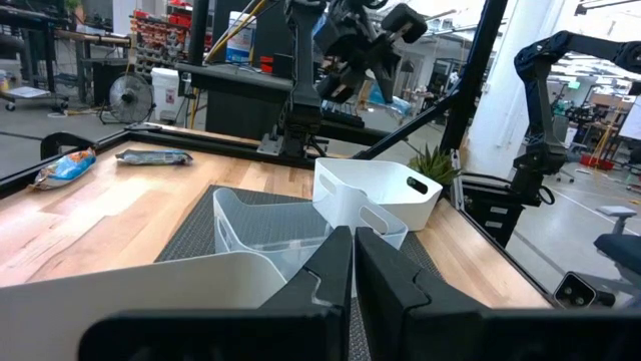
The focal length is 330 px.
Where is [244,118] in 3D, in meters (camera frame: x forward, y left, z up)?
(1.119, 0.271, 0.224)

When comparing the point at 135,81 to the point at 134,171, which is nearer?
the point at 134,171

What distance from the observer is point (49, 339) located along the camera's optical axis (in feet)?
0.673

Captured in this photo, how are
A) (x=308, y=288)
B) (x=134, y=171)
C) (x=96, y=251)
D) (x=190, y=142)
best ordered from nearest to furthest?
1. (x=308, y=288)
2. (x=96, y=251)
3. (x=134, y=171)
4. (x=190, y=142)

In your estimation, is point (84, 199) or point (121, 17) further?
point (121, 17)

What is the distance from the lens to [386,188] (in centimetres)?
62.5

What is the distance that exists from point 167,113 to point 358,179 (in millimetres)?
2967

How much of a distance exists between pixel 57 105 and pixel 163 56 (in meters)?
1.116

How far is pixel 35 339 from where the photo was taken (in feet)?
0.660

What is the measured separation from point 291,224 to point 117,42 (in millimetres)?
3481

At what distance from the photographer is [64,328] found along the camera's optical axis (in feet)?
0.684

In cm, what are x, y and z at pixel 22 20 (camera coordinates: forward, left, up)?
(290.1, 270.8, 147.0)

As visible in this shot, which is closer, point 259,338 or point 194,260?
point 259,338

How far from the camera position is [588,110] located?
387.1 cm

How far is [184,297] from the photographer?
0.813 feet

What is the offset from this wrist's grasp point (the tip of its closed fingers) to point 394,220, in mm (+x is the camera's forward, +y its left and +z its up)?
(278, -74, -24)

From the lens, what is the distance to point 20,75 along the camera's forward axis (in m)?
3.139

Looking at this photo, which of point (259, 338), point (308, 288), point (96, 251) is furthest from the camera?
point (96, 251)

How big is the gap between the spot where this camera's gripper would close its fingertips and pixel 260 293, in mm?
181

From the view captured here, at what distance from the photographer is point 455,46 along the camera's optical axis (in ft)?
11.741

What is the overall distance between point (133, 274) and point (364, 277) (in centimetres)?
20.4

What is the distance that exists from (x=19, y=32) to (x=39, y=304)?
4.133m

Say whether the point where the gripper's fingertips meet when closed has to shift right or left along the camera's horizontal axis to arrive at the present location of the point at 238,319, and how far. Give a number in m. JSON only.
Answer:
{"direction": "left", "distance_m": 0.019}

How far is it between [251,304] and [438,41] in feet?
13.340

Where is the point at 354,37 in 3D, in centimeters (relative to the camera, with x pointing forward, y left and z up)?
(49.3, -4.7, 22.3)

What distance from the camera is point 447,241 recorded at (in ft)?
1.751

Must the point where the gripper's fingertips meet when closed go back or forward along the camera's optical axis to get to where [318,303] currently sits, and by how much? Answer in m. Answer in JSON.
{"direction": "back", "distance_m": 0.051}
